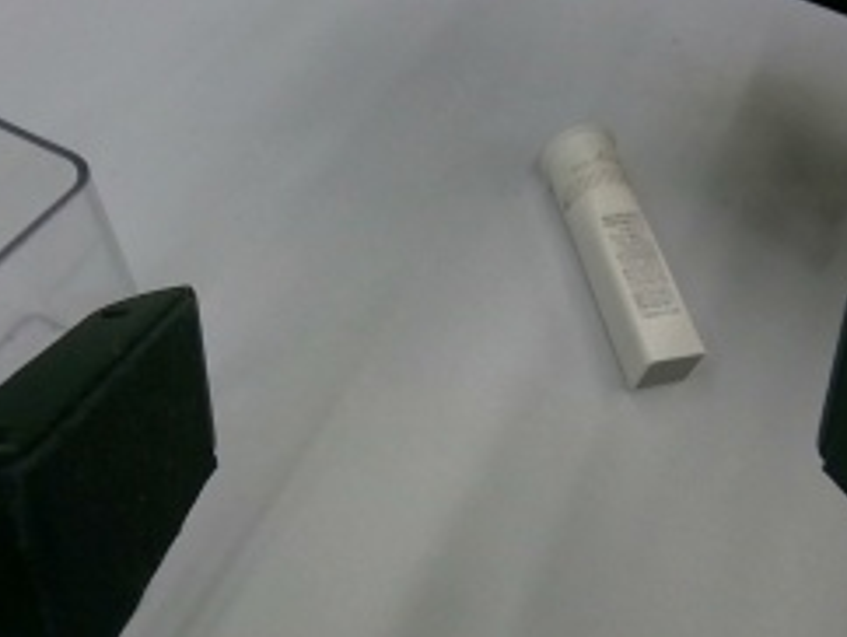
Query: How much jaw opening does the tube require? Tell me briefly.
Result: Somewhere near 2.3 cm.
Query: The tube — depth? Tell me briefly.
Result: 22.8 cm from the camera.
